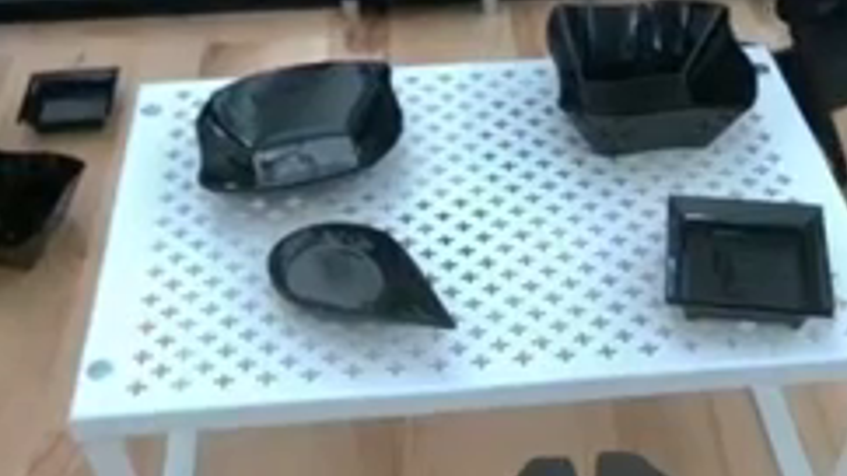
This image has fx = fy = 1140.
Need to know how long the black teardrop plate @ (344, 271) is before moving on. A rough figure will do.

6 cm

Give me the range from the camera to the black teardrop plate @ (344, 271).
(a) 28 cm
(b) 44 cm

(b) 44 cm

